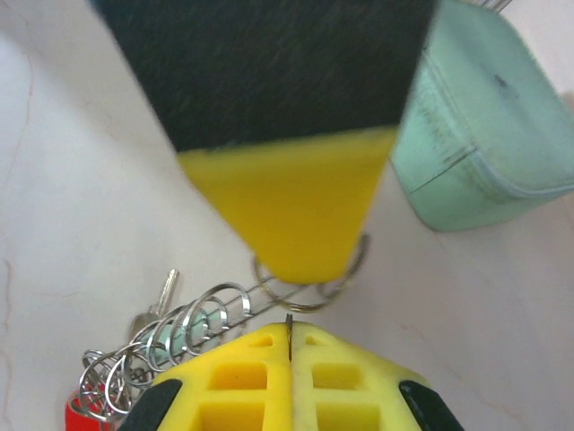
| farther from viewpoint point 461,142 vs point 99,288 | point 461,142 |
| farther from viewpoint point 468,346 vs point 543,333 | point 543,333 |
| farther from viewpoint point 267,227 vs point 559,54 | point 559,54 |
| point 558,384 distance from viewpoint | 13.8 inches |
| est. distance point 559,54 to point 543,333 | 18.8 inches |
